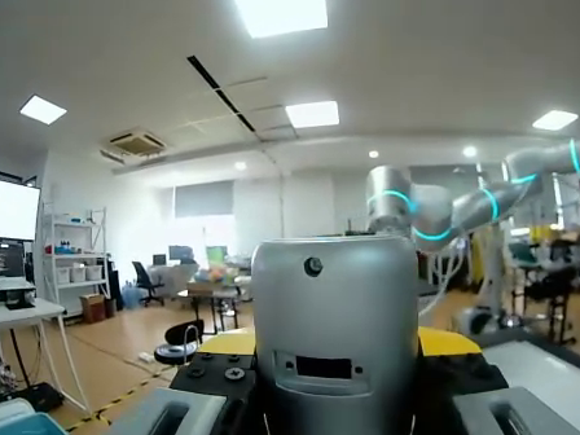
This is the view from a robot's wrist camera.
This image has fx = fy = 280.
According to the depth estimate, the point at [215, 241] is 519 cm from the camera.
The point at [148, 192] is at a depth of 532 cm.
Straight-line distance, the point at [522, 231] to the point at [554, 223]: 84 cm.
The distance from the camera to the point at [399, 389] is 7 cm.
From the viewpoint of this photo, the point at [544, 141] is 308 cm away.
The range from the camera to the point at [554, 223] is 314 cm.
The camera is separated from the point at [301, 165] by 490 cm.
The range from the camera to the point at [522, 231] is 396 cm.
